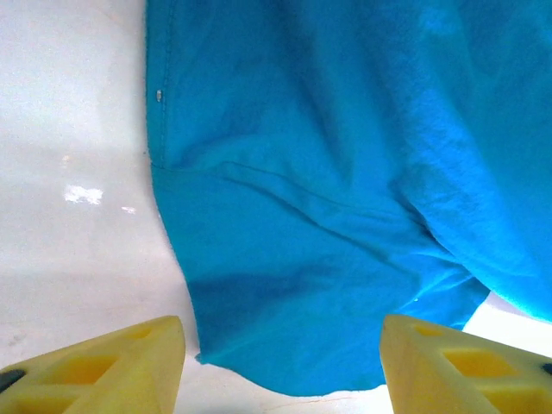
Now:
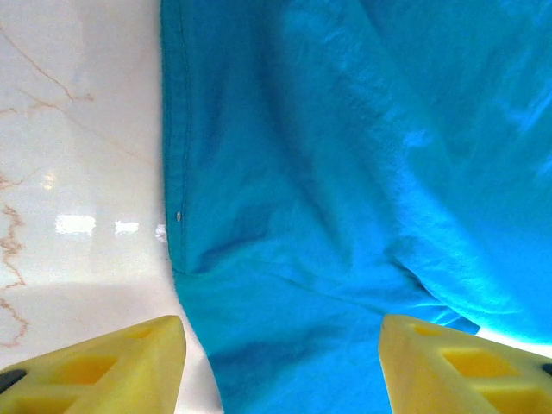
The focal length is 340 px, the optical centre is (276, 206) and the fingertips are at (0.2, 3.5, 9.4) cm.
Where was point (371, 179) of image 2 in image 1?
[379, 84]
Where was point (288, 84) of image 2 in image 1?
out of view
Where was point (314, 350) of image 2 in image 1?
[304, 287]
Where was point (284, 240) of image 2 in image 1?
[276, 140]
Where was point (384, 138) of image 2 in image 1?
[397, 13]
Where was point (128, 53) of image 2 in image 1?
out of view
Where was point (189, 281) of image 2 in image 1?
[168, 180]
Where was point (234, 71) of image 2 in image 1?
out of view
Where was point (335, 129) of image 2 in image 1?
[341, 9]
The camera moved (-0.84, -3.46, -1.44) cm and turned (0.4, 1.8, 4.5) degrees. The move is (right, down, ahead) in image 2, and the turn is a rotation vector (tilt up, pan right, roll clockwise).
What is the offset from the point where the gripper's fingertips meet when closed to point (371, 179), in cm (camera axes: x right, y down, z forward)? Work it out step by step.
Same point in image 1: (379, 84)
Lens distortion: small
Corrected for the turn = (379, 84) rotated by (-0.4, -1.8, -4.5) degrees = (358, 80)
Shift in y = 80 - 179 = -99 px
Pixels from centre = 80 - 206 = -126 px
Depth = (focal length * move down - pixels from centre * move ahead) / shift = (340 * (-3.46) - (-126) * (-1.44)) / (-99) = (-1176.4 - 181.44) / (-99) = -1357.84 / (-99) = 13.7 cm
Right of the camera = (x - centre x) * depth / focal length = (371 - 276) * 13.7 / 340 = 3.8 cm
Down from the camera = (y - centre y) * depth / focal length = (179 - 206) * 13.7 / 340 = -1.1 cm
Offset = (right, down, depth) - fingertips = (3.8, -1.1, 13.7) - (0.2, 3.5, 9.4) = (3.6, -4.6, 4.3) cm
Between the fingers? no
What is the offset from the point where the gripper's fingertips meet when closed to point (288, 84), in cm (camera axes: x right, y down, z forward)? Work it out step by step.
Same point in image 1: out of view, so can't triangulate
Depth ~ 10.9 cm
Right of the camera = (x - centre x) * depth / focal length = (288 - 276) * 10.9 / 340 = 0.4 cm
Down from the camera = (y - centre y) * depth / focal length = (84 - 206) * 10.9 / 340 = -3.9 cm
Offset = (right, down, depth) - fingertips = (0.4, -3.9, 10.9) - (0.2, 3.5, 9.4) = (0.2, -7.4, 1.5) cm
Between the fingers? no
